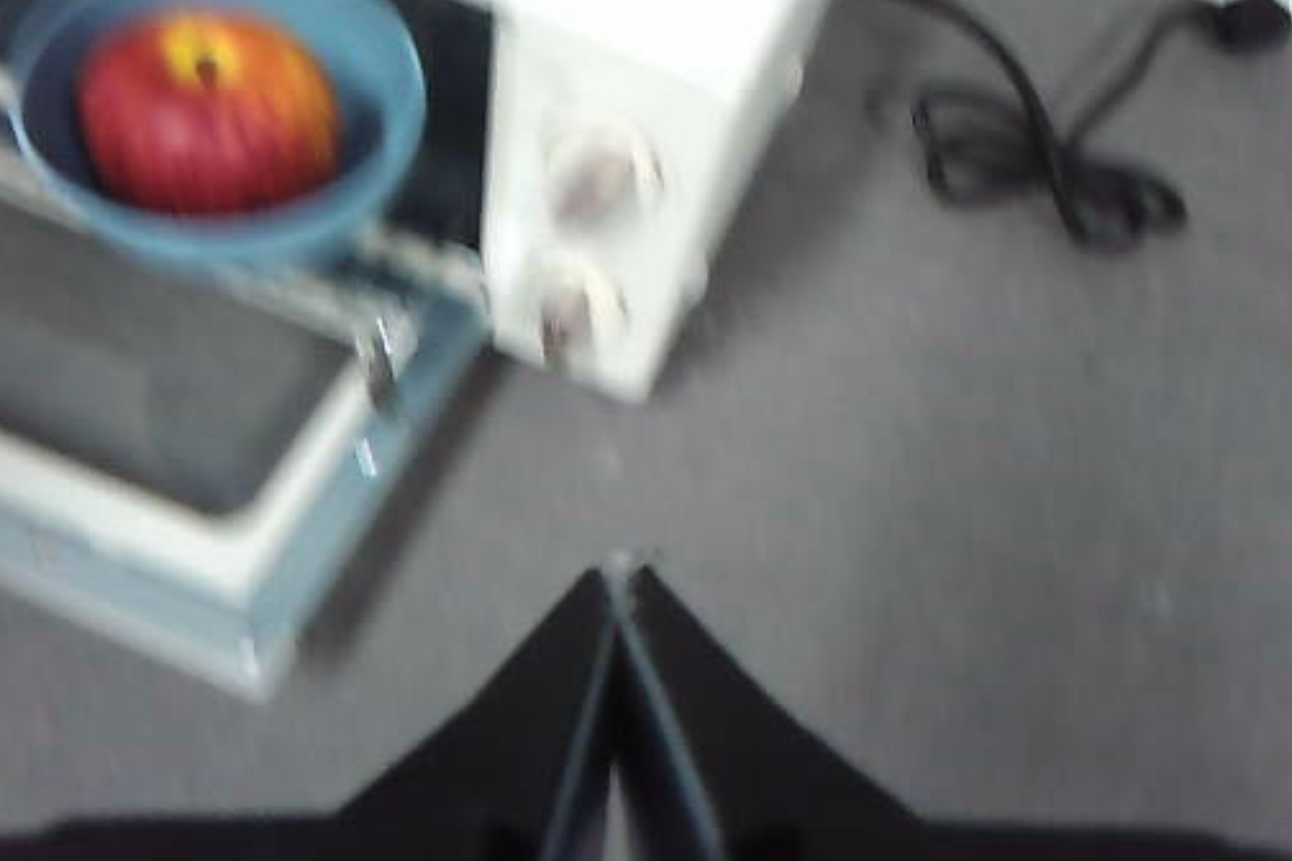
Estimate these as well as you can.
width across the whole apple:
0.074 metres
camera range to the whole apple:
0.332 metres
